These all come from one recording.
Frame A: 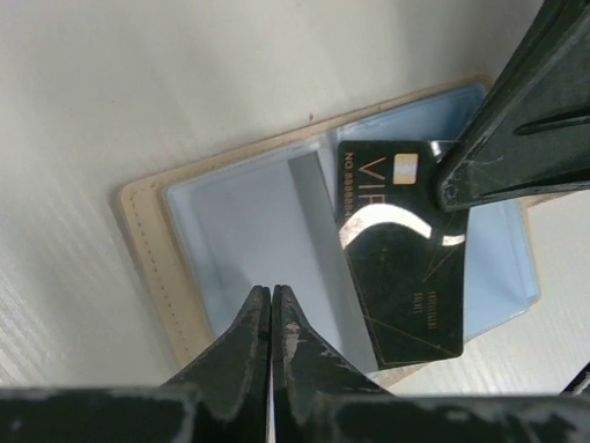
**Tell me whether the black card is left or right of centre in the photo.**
right

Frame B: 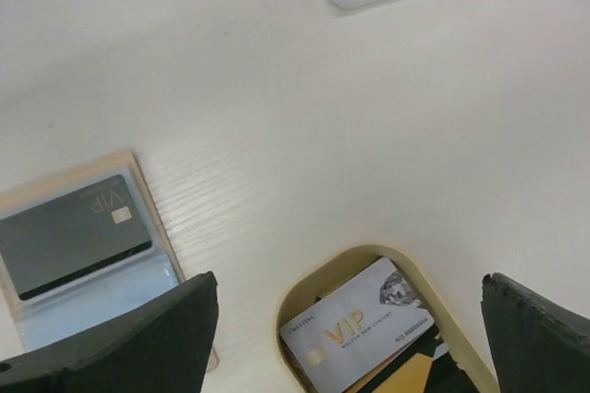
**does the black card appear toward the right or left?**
left

